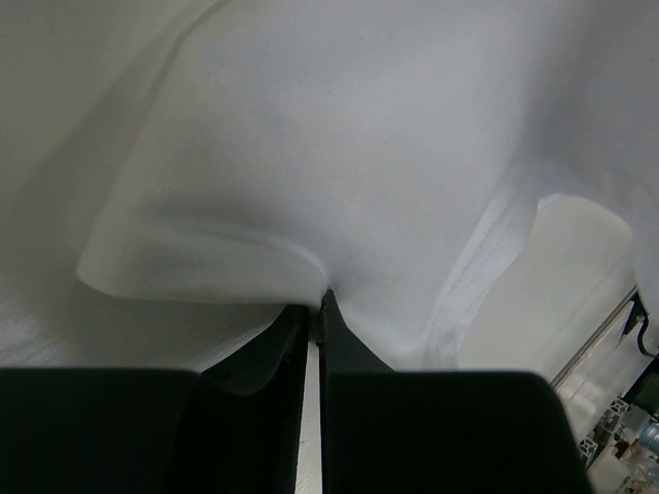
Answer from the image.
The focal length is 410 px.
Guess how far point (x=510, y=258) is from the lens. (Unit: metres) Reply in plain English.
That's 0.223m.
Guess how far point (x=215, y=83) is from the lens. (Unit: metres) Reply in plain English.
That's 0.096m.
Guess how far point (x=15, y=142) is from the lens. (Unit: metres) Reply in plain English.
That's 0.081m.
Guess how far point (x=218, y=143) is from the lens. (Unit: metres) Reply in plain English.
That's 0.102m.
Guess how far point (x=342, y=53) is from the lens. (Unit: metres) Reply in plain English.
That's 0.111m.
